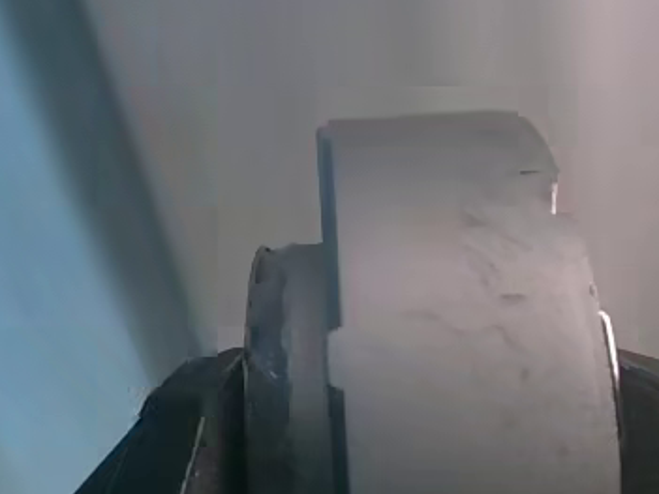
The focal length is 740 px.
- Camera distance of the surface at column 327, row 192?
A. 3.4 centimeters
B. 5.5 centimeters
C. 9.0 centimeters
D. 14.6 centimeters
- C. 9.0 centimeters
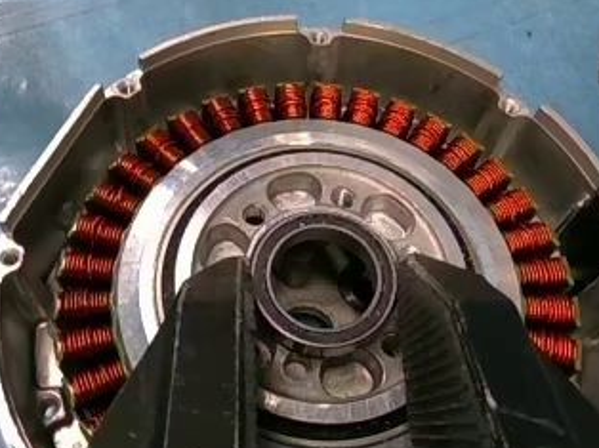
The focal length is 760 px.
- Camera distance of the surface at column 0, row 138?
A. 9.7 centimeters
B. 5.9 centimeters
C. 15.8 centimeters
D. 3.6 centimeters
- C. 15.8 centimeters
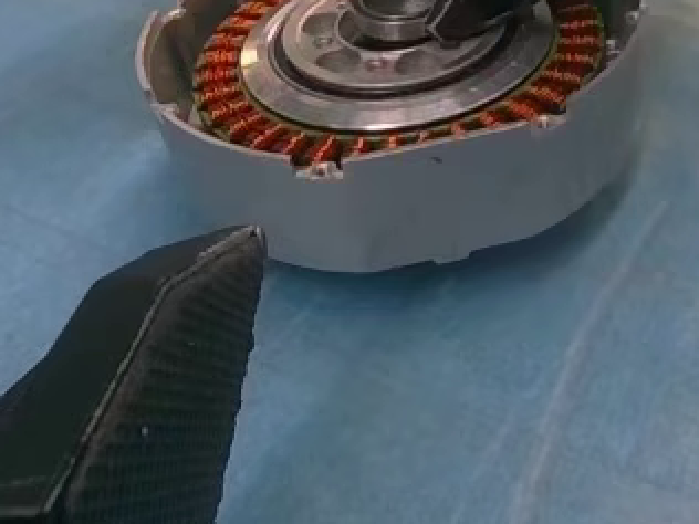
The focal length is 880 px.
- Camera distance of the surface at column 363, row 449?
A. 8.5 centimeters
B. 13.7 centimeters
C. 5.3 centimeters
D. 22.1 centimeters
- B. 13.7 centimeters
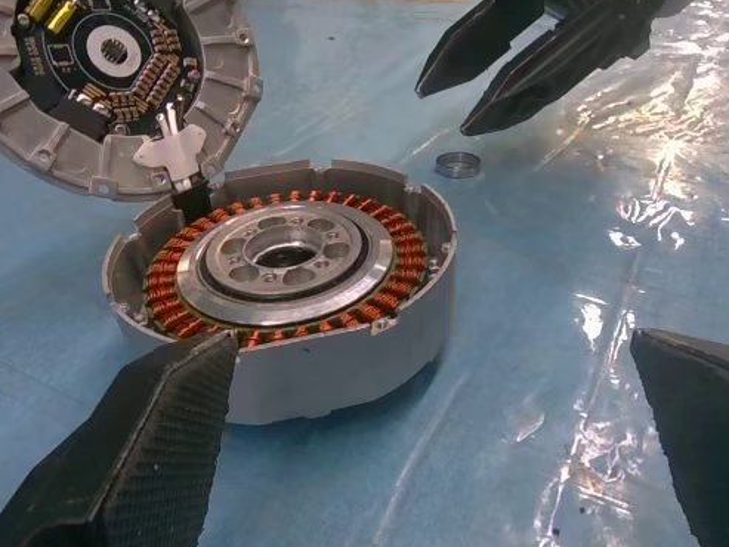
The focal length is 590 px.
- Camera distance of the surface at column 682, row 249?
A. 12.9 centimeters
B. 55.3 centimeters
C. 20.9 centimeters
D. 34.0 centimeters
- C. 20.9 centimeters
